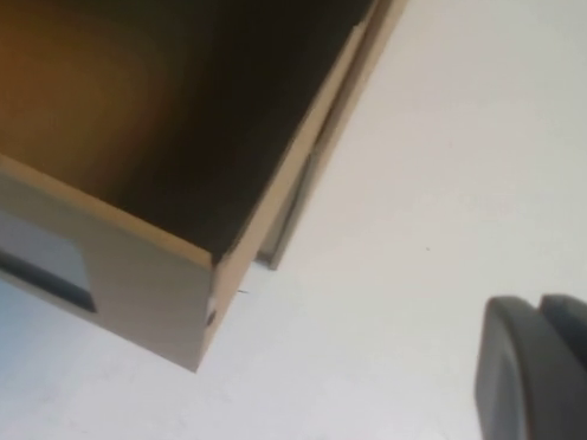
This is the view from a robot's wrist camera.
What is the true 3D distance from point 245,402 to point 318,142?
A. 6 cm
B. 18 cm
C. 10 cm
B
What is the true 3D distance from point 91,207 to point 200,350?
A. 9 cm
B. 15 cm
A
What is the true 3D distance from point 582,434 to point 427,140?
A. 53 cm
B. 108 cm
A
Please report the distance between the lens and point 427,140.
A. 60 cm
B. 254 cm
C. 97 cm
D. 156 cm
A
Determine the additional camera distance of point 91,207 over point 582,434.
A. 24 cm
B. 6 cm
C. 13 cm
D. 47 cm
C
